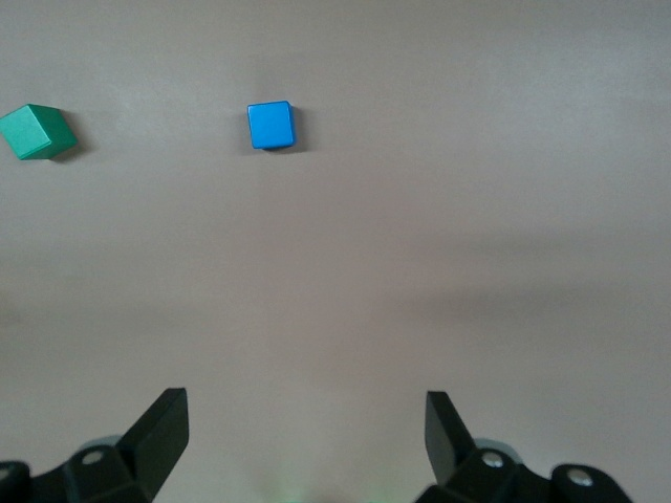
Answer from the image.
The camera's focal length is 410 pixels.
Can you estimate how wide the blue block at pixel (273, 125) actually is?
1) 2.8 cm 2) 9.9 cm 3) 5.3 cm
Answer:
3
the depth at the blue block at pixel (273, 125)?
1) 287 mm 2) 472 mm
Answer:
2
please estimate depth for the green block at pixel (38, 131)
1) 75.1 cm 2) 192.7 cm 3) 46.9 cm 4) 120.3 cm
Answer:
3
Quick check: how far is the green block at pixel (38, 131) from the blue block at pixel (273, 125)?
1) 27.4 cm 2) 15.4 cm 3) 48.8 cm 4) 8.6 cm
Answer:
1
